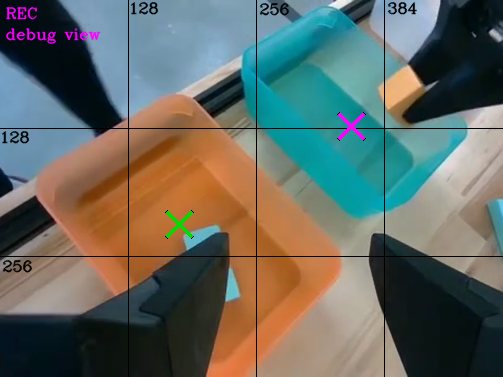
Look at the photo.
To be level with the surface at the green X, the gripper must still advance 0.165 meters.
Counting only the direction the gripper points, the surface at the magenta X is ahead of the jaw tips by 0.268 meters.
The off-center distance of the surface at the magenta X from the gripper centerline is 0.070 meters right.
